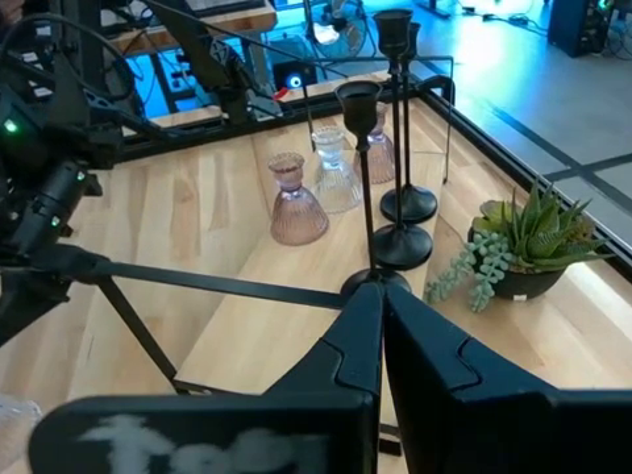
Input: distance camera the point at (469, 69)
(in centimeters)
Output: 315.5
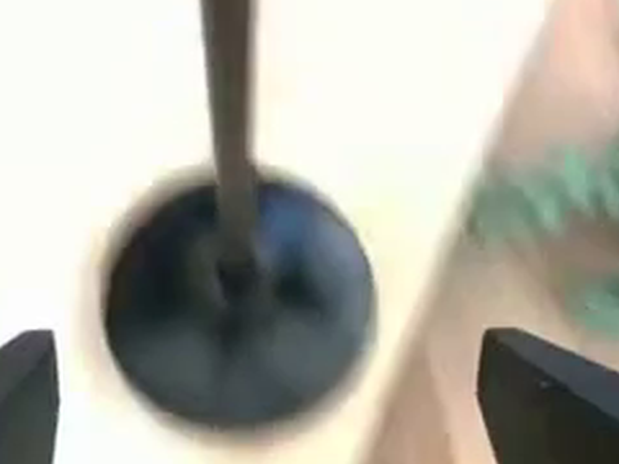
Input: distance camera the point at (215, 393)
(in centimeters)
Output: 19.9
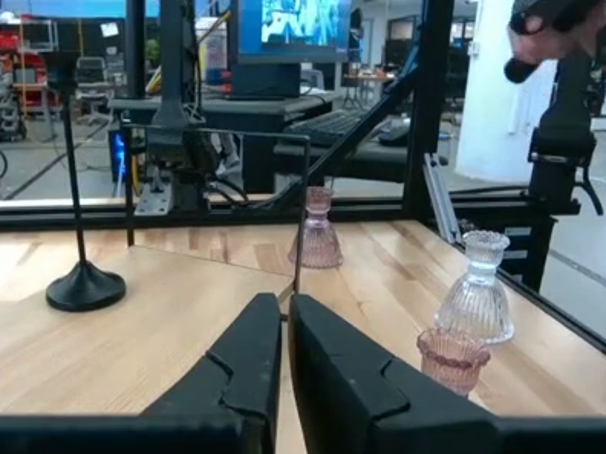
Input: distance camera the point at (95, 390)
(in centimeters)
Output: 31.8
